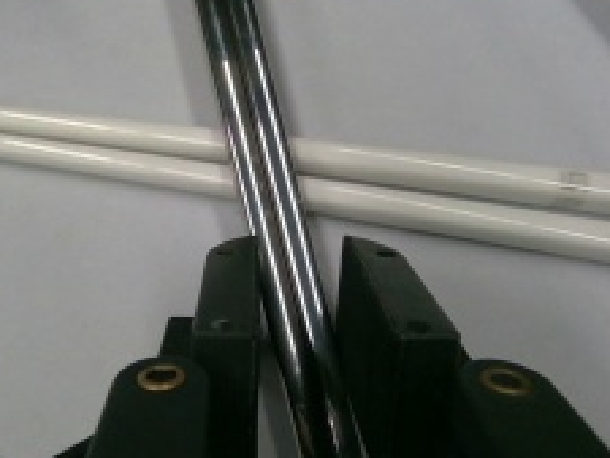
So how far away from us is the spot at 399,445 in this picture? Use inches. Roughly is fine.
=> 3 in
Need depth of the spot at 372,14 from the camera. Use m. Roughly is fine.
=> 0.15 m
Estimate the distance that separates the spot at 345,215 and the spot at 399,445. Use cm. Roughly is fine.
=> 6 cm
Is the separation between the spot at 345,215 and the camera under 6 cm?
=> No
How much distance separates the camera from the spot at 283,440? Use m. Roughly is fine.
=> 0.09 m
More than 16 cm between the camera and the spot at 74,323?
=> No
